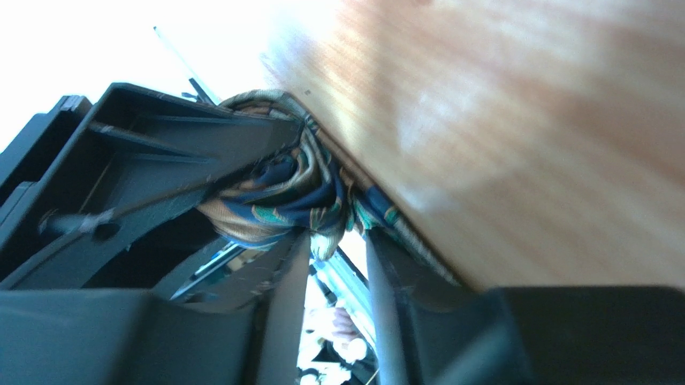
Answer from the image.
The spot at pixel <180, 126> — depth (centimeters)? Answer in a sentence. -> The range from the camera to the spot at pixel <180, 126> is 14.8 cm.
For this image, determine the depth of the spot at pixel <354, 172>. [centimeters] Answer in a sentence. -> Along the camera's viewing axis, the spot at pixel <354, 172> is 13.7 cm out.
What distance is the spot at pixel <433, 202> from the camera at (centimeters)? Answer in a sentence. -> The camera is separated from the spot at pixel <433, 202> by 9.7 cm.
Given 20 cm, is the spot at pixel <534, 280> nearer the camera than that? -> yes
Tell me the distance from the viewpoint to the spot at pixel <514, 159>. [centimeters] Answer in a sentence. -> In camera coordinates, the spot at pixel <514, 159> has a depth of 5.9 cm.
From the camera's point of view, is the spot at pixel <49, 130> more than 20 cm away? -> no
